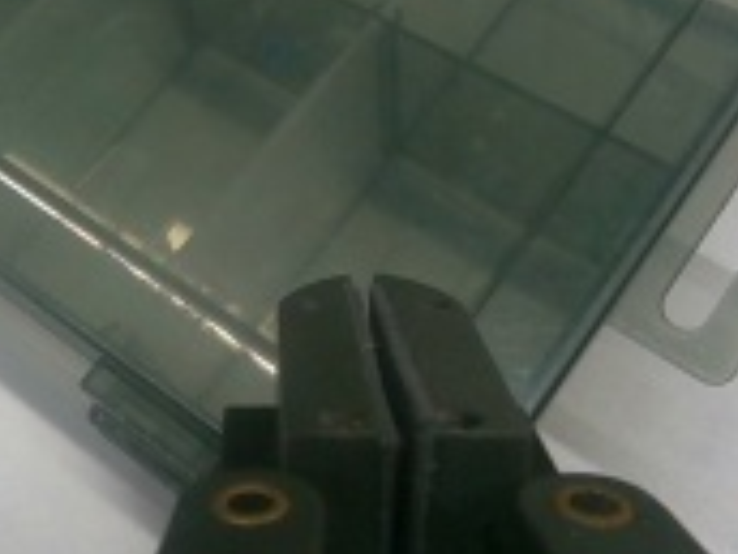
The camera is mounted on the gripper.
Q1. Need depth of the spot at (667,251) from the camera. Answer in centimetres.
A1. 13.2

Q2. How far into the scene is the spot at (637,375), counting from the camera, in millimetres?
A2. 162

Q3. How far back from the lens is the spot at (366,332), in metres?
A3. 0.099

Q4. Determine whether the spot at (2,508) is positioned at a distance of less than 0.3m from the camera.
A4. yes

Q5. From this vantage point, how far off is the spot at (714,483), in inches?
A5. 6.1

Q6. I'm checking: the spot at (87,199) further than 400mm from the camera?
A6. no

